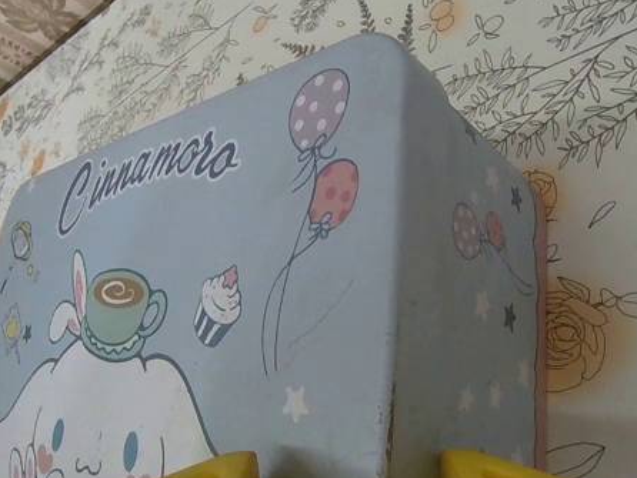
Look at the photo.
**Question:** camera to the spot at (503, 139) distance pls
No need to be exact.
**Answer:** 7 inches

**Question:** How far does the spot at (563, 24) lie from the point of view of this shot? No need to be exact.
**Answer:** 6 inches

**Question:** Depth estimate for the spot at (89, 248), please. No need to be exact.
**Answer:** 6 inches

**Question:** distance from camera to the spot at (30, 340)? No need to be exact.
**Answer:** 6 inches

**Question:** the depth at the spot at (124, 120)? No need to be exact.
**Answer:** 14 inches

